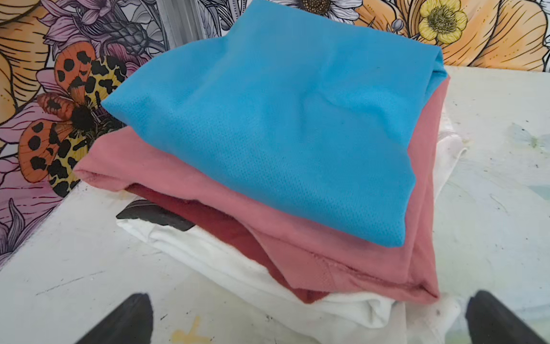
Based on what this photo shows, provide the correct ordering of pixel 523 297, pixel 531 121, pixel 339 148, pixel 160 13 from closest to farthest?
1. pixel 339 148
2. pixel 523 297
3. pixel 531 121
4. pixel 160 13

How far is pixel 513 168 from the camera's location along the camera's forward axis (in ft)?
0.845

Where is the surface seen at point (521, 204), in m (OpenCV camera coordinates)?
(0.191, 0.023, 0.234)

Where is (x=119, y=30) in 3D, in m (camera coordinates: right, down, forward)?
(-0.180, -0.158, 0.386)

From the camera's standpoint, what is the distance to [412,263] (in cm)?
17.4

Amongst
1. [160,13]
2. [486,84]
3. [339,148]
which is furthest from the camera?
[160,13]

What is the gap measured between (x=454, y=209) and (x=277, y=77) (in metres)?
0.164

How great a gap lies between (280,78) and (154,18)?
12.64 inches

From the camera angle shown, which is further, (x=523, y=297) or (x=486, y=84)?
(x=486, y=84)

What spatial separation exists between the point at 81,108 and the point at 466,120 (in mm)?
398

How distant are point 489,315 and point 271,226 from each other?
125 millimetres

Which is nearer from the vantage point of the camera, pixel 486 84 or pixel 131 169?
pixel 131 169

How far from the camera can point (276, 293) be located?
198 millimetres

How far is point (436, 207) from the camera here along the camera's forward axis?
242 millimetres

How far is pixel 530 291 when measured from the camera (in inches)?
7.65

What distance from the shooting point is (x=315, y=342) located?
19.6 cm

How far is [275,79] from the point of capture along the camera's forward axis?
0.655 feet

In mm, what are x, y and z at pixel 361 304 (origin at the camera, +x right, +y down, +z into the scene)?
(48, 66, 180)

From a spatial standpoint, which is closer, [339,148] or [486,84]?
[339,148]

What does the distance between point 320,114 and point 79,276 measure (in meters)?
0.192

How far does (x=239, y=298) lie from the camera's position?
0.716ft

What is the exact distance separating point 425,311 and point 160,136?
0.579 ft

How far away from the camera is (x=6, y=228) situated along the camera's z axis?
1.033ft
